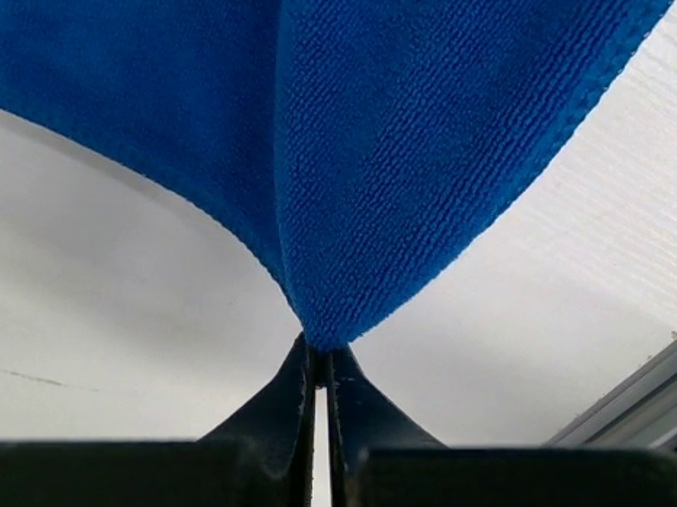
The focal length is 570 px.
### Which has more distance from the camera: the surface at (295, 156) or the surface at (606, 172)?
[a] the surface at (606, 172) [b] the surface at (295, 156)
a

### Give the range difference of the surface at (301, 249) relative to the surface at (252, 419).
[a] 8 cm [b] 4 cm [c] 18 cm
b

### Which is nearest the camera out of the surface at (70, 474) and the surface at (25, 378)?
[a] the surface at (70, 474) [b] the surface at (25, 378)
a

